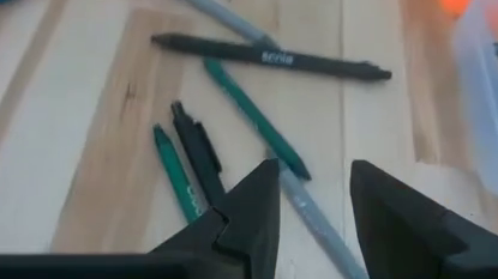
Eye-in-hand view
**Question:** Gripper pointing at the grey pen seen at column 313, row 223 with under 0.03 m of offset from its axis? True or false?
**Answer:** false

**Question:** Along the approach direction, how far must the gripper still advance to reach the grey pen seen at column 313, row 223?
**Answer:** 0.068 m

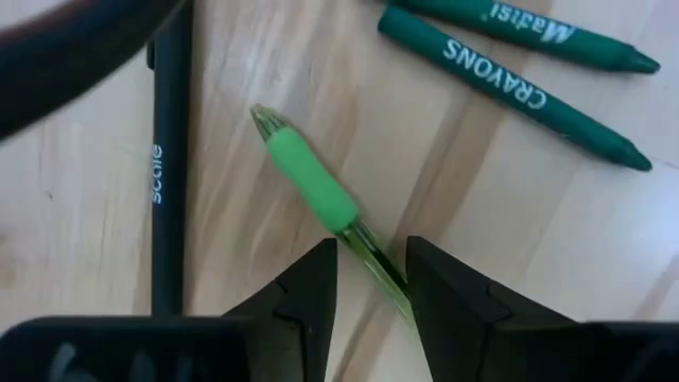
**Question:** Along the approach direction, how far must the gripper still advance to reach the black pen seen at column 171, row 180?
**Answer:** 0.008 m

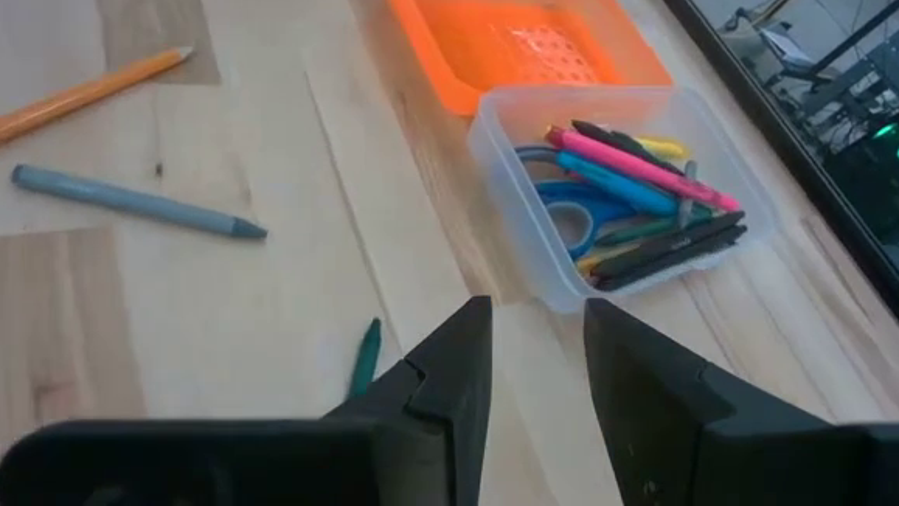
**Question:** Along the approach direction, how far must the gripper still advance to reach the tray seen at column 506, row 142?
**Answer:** 0.168 m

